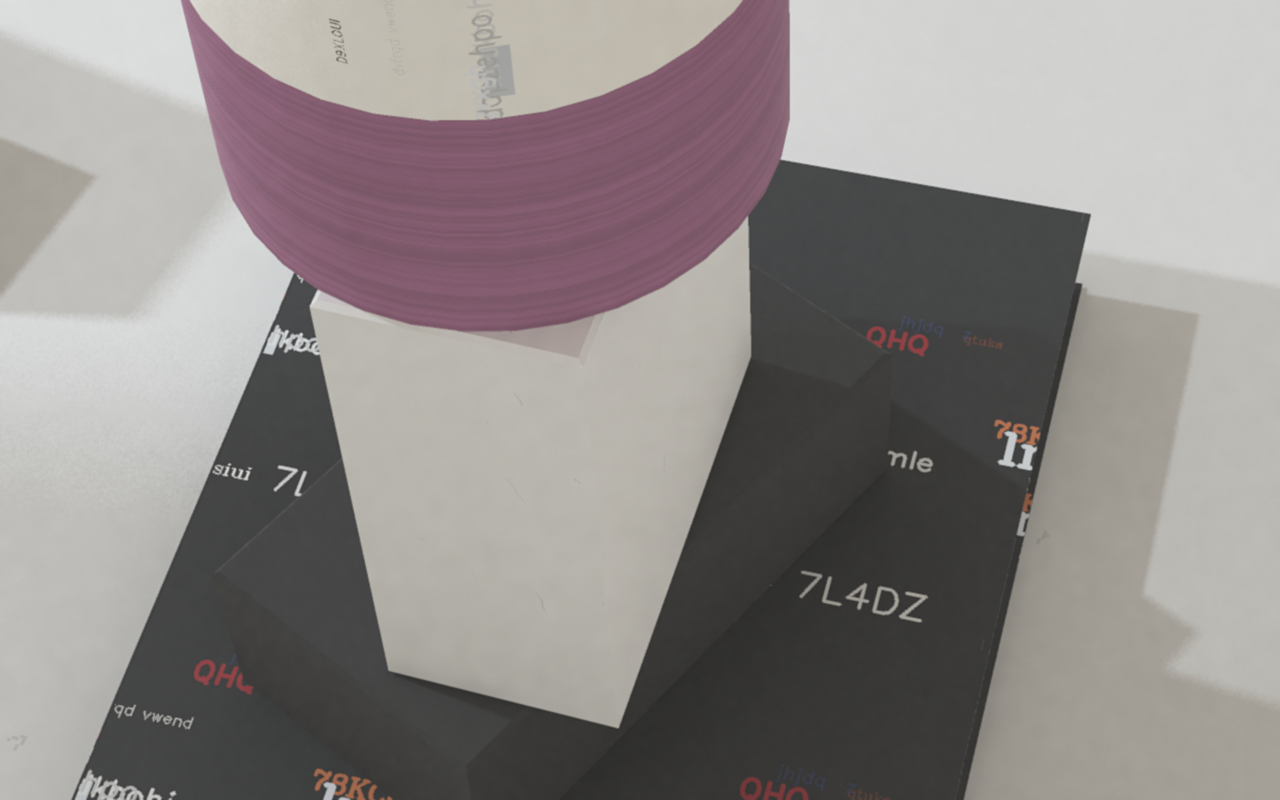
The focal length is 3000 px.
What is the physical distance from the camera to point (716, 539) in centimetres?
46.8

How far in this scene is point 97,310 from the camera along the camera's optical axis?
0.56 metres

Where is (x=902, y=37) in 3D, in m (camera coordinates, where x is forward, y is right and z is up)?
(0.597, 0.052, 0.072)

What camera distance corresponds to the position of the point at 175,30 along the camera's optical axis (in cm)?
60.7

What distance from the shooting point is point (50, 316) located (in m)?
0.56

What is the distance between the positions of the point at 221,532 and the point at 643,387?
0.412 ft

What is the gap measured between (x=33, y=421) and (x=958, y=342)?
17.0 centimetres

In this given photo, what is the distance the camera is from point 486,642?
0.43 metres

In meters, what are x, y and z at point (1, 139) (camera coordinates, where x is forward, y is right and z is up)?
(0.592, -0.126, 0.051)

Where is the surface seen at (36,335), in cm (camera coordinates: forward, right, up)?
(56.3, -11.3, 1.2)

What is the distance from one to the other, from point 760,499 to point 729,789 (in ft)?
0.15

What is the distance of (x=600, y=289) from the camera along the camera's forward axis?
37.1 cm

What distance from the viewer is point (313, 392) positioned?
52.5 cm

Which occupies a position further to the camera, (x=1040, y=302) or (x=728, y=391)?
(x=1040, y=302)

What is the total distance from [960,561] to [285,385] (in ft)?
0.40

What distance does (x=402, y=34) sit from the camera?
331mm

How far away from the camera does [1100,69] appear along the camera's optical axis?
59.0 centimetres

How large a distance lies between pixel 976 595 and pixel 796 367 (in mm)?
50

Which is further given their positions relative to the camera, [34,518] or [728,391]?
[34,518]

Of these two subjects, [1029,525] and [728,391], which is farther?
[1029,525]

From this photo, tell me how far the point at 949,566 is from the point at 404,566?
113 millimetres
